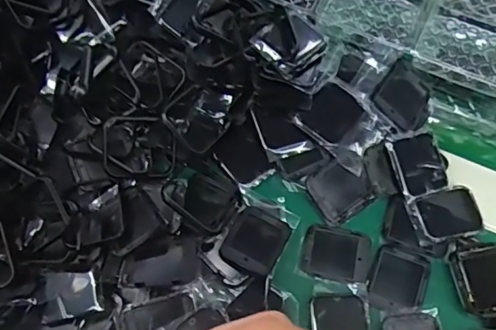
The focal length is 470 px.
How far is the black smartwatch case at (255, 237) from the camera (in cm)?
28.3
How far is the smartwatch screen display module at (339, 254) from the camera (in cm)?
28.8
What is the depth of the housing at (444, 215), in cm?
29.2
